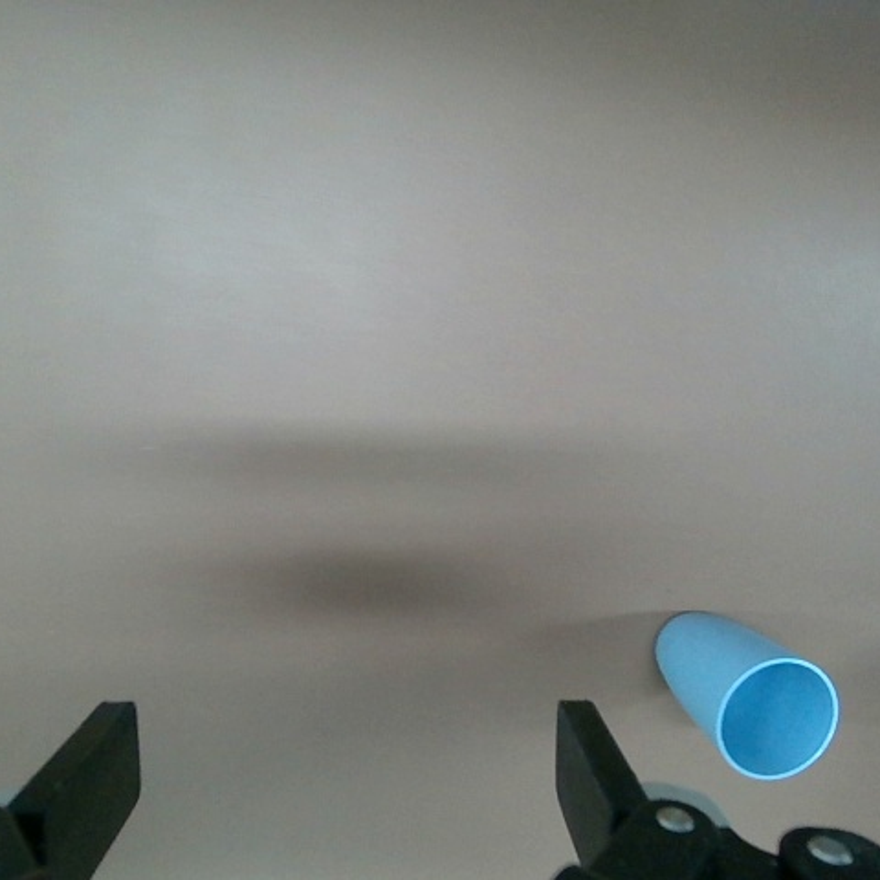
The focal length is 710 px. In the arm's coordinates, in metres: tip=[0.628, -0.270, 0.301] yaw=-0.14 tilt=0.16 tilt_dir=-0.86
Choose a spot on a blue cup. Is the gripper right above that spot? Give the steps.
Blue cup: at (758, 697)
Where the gripper would land: (322, 458)
Offset right in the picture ~ 0.270 m
Offset up in the picture ~ -0.157 m
Picture right, in the arm's axes = (cos(yaw), sin(yaw)) = (cos(-0.14), sin(-0.14)) = (0.990, -0.140)
Picture up, in the arm's axes = (-sin(yaw), cos(yaw)) = (0.140, 0.990)
Move = offset right * picture right + offset up * picture up = 0.270 * (0.990, -0.140) + (-0.157) * (0.140, 0.990) = (0.245, -0.193) m
Target = tip + move = (0.628, -0.270) + (0.245, -0.193) = (0.873, -0.463) m
Distance to move = sqrt(0.245**2 + (-0.193)**2) = 0.312 m
Lined up (within 0.02 m)? 0.312 >= 0.02, so no
